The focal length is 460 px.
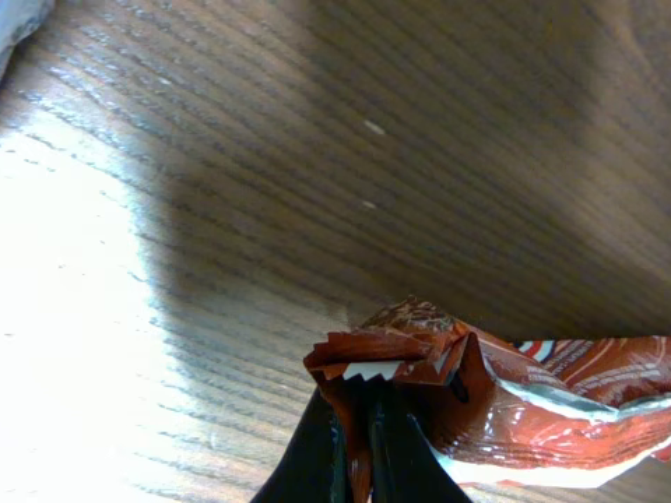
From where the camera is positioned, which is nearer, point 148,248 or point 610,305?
point 148,248

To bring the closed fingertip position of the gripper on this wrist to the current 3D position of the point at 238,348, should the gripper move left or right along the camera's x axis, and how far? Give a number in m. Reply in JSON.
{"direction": "left", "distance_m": 0.026}

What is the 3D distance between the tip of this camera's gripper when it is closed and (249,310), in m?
0.03

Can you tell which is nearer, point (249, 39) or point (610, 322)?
point (249, 39)

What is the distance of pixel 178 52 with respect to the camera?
0.09m

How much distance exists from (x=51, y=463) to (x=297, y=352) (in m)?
0.06

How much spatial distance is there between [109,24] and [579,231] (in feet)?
0.41

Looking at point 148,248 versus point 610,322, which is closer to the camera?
point 148,248

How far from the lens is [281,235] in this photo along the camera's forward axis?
0.344ft

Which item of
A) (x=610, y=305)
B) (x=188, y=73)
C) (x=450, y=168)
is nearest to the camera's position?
(x=188, y=73)

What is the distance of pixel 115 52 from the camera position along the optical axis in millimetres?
84

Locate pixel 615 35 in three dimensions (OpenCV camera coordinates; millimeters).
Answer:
(70, -54, 111)

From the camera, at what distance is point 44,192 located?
88mm

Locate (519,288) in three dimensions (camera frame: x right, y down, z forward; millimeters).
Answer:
(53, 11, 130)

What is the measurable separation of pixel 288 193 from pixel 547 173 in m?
0.07

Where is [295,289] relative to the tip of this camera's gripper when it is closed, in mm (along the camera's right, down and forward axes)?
(-12, -25, 15)

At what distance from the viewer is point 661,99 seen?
0.398ft

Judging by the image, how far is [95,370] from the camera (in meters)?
0.10

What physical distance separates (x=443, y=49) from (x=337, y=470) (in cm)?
8.8

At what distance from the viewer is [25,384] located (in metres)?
0.10

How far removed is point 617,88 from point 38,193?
0.453 feet

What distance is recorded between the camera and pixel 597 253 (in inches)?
5.28

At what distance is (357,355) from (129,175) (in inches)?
2.26

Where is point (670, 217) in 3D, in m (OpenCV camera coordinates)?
(0.104, -0.011, 0.137)

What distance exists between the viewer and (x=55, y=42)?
0.266 feet

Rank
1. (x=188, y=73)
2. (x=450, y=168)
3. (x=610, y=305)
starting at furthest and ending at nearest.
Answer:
(x=610, y=305) → (x=450, y=168) → (x=188, y=73)

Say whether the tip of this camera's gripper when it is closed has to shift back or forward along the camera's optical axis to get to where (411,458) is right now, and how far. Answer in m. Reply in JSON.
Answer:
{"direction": "back", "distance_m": 0.033}
